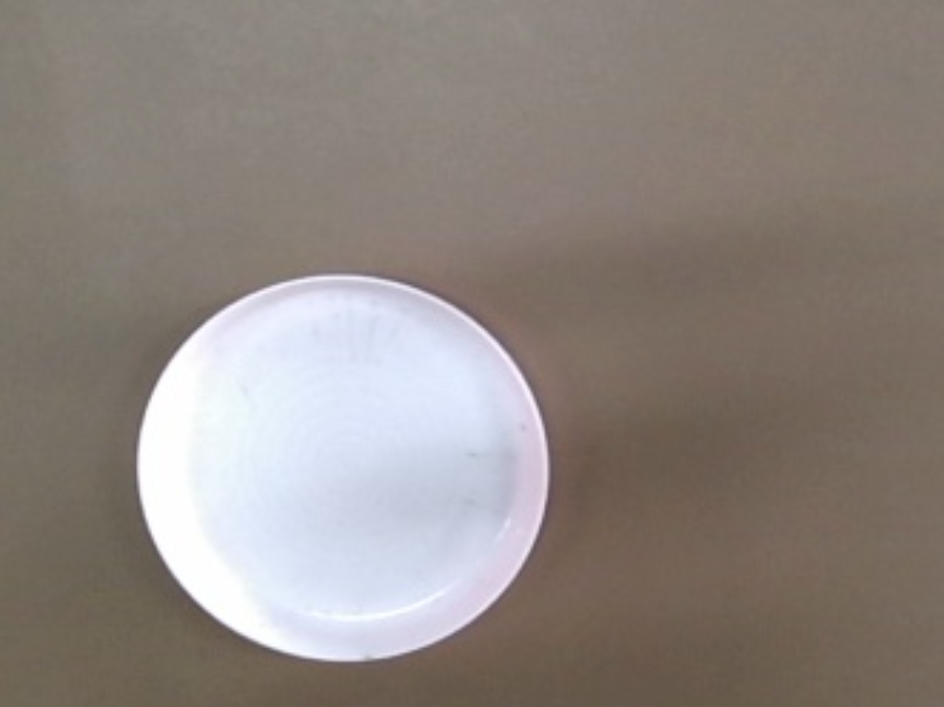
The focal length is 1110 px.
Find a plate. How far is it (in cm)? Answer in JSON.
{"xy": [346, 460], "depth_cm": 51.7}
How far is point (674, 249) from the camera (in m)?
0.511
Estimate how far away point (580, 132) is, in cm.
49.4
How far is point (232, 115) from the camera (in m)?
0.478
